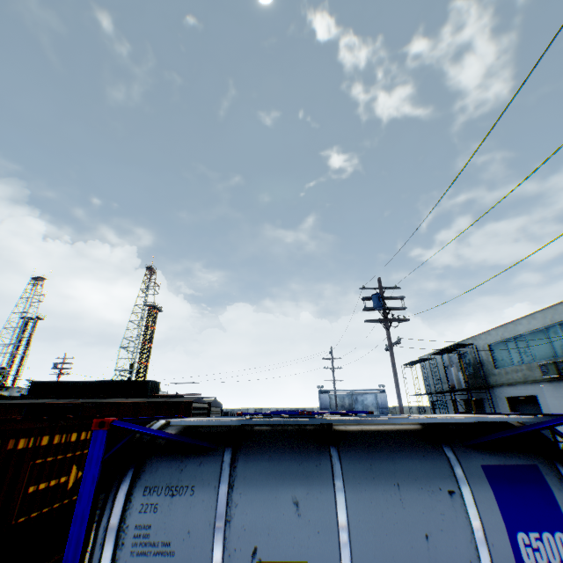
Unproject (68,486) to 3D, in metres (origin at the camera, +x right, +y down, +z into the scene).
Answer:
(-4.94, 4.74, 6.52)

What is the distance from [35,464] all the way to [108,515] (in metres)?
3.59

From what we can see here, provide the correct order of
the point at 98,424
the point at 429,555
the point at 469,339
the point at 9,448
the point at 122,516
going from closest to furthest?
the point at 429,555, the point at 122,516, the point at 98,424, the point at 9,448, the point at 469,339

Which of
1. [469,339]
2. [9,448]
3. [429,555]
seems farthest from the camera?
[469,339]

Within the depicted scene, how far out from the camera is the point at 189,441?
4.08 meters

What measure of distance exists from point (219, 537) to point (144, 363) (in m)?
68.0

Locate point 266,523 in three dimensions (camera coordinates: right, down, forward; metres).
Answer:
(-0.19, 3.00, 3.48)

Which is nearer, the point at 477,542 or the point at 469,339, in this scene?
the point at 477,542

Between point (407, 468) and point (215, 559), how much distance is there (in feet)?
8.71

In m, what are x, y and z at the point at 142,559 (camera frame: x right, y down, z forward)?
(-1.66, 3.31, 3.35)

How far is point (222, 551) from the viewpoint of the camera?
11.1 ft

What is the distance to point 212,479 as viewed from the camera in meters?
3.78

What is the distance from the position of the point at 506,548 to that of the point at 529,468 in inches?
41.2

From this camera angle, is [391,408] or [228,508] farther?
[391,408]

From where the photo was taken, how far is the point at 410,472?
149 inches

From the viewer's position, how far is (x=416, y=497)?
142 inches

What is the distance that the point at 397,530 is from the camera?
135 inches

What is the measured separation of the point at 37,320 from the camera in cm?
7212

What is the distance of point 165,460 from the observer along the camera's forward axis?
3.97 meters

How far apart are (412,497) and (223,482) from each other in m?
2.46

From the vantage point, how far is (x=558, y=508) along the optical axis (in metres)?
3.52

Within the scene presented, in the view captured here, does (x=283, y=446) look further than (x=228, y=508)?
Yes

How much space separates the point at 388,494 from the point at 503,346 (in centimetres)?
2976
